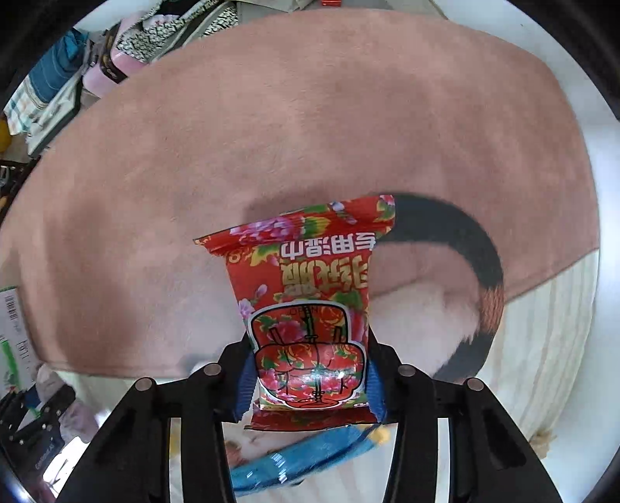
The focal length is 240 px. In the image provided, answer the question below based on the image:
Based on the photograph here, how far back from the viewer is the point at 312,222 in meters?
0.083

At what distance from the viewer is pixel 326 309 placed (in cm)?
8.5

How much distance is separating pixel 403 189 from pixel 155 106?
6.29 inches

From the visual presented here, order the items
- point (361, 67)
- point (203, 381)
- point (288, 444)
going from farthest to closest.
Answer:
point (288, 444) → point (361, 67) → point (203, 381)

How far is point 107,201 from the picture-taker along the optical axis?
4.55 inches

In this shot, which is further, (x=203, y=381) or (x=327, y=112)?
(x=327, y=112)

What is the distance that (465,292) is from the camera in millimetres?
119

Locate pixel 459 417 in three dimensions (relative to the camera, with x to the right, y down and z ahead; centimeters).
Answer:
(5.1, 5.5, 5.4)

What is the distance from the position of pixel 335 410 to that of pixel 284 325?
1.93 inches

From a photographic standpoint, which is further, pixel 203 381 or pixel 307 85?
pixel 307 85

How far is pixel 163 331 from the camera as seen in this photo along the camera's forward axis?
0.405 feet

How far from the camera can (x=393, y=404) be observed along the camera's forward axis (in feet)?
0.201

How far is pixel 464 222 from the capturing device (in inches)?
4.53

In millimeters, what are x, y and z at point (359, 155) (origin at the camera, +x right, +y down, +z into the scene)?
(25, -49, 113)

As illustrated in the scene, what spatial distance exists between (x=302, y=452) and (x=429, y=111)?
0.758 ft

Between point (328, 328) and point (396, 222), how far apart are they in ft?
0.212

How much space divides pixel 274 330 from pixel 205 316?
58 mm

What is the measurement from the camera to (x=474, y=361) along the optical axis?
0.405 feet

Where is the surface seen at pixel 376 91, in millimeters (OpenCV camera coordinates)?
(37, -90, 109)

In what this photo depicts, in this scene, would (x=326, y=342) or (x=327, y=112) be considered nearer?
(x=326, y=342)

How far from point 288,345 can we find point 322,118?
10.9 centimetres

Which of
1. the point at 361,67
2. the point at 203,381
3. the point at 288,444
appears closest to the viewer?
the point at 203,381

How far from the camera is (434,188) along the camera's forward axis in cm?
11.4
